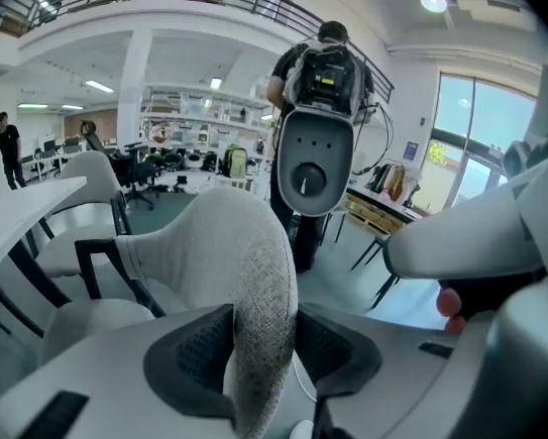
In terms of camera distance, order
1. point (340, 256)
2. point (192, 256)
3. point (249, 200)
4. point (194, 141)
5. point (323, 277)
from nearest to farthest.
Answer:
point (249, 200) < point (192, 256) < point (323, 277) < point (340, 256) < point (194, 141)

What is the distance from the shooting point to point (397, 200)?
310.9cm

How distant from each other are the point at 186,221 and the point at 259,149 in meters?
2.499

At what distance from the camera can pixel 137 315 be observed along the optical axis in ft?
0.891

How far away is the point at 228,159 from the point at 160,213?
3.340 feet

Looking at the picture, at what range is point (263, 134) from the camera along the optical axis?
2323mm

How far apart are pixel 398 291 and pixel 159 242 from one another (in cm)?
197.5

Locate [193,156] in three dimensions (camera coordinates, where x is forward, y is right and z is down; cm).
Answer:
(213.6, -125.2, -100.2)

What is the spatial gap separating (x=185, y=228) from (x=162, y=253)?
0.104 metres

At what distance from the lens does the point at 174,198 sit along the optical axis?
76.42 inches

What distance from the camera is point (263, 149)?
7.990 feet

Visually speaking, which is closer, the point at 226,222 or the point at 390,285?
the point at 226,222

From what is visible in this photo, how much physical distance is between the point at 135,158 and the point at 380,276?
9.438 feet

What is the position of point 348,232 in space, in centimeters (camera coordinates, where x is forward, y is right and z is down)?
(231.6, 119.0, 20.0)

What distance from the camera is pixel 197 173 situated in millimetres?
2118

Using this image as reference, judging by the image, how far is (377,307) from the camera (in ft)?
3.427

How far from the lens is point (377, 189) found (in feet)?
10.789

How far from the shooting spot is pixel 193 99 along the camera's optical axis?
163.3cm

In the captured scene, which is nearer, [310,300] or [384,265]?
[310,300]

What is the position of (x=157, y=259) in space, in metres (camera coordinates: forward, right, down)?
(0.270, -0.248, 0.085)

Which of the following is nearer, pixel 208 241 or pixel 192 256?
pixel 208 241

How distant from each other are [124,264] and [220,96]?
2496 millimetres

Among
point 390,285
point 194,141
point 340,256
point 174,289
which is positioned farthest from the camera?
point 194,141
